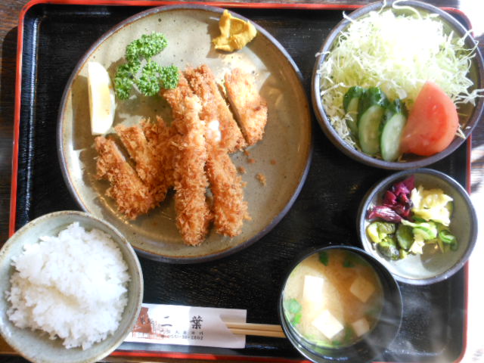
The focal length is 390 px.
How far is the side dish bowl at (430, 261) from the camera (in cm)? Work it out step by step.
Edge pixels: (357, 226), (477, 226)
Real span ≈ 12.2 cm
Span in pixels = 477 - 357 = 120 px
Distance = focal length * real span / span in pixels = 390 * 12.2 / 120 = 39.6 cm
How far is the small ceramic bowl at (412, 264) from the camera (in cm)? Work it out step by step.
Edge pixels: (356, 226), (477, 226)
Real span ≈ 12.3 cm
Span in pixels = 477 - 356 = 121 px
Distance = focal length * real span / span in pixels = 390 * 12.3 / 121 = 39.6 cm
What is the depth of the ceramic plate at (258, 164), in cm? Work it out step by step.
Edge pixels: (180, 4), (180, 263)
Real span ≈ 26.8 cm
Span in pixels = 263 - 4 = 259 px
Distance = focal length * real span / span in pixels = 390 * 26.8 / 259 = 40.4 cm
